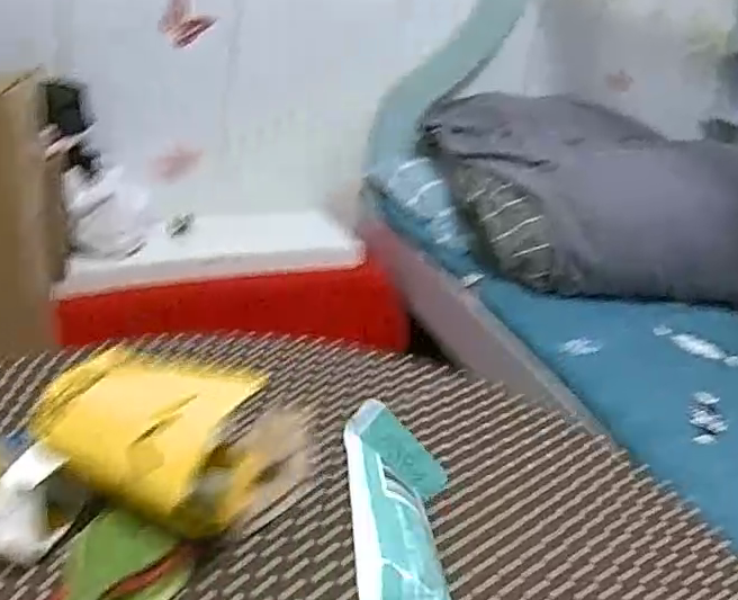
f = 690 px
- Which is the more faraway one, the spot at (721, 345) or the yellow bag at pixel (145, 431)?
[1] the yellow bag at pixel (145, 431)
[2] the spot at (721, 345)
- [2]
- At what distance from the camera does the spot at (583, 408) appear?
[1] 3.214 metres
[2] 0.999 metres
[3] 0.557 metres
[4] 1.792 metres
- [2]
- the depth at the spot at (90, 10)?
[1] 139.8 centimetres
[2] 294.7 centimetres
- [1]
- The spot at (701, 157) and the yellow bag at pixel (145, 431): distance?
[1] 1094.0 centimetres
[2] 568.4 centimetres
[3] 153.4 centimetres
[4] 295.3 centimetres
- [3]
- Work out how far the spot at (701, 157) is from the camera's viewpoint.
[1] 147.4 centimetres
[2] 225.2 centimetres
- [1]
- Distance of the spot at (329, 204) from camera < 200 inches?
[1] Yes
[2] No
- [1]
